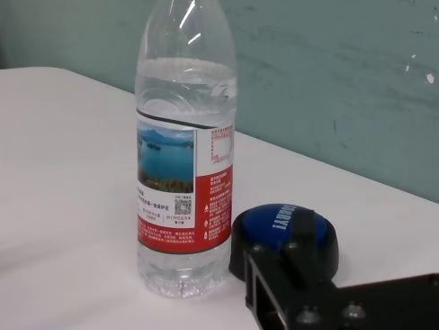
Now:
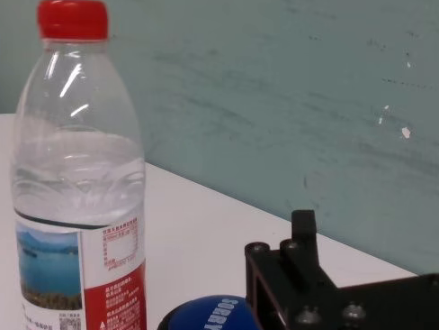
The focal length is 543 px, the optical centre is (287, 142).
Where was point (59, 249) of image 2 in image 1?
[180, 143]
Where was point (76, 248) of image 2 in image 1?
[192, 143]
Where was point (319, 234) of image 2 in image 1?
[346, 171]
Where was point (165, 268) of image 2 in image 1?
hidden
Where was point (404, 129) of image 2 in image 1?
[428, 75]
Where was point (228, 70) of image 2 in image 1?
[264, 25]
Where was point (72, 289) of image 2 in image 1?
[187, 176]
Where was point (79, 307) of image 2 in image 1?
[191, 190]
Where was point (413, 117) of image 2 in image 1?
[436, 63]
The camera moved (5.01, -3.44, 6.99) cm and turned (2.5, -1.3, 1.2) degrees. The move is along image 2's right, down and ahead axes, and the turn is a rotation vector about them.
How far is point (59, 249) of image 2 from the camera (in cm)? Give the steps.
In image 1: (180, 143)
Lens distortion: small
Without the rotation = (180, 143) rotated by (-2.5, 1.3, -1.2) degrees = (193, 169)
Parallax in x = 193 - 59 = 134 px
Pixels from centre = 193 - 287 = -94 px
Depth = (focal length · move right - pixels from centre · move ahead) / parallax = (543 · 5.01 - (-94) · 6.99) / 134 = (2720.43 - (-657.06)) / 134 = 3377.49 / 134 = 25.2 cm
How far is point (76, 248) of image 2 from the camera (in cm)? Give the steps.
In image 1: (192, 143)
Lens distortion: small
Without the rotation = (192, 143) rotated by (-2.5, 1.3, -1.2) degrees = (205, 169)
Parallax in x = 205 - 76 = 129 px
Pixels from centre = 205 - 287 = -82 px
Depth = (focal length · move right - pixels from centre · move ahead) / parallax = (543 · 5.01 - (-82) · 6.99) / 129 = (2720.43 - (-573.18)) / 129 = 3293.61 / 129 = 25.5 cm
